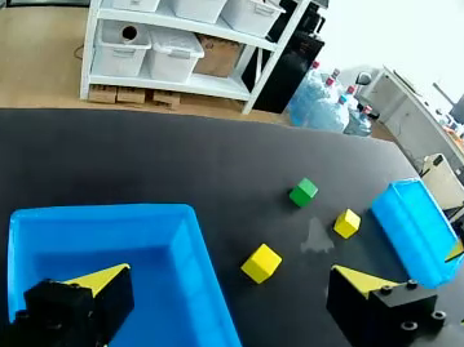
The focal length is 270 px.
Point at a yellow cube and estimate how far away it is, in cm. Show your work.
Location: (264, 261)
Endpoints: (250, 276), (273, 251)
Apparent size = sqrt((273 - 250)^2 + (276 - 251)^2) = 34 px
Real size ≈ 3.9 cm
Depth = focal length * real size / apparent size = 270 * 3.9 / 34 = 31.0 cm
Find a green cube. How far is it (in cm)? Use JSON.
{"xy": [304, 191], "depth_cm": 40.4}
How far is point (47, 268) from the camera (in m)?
0.21
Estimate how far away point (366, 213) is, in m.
0.48
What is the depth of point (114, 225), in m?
0.23
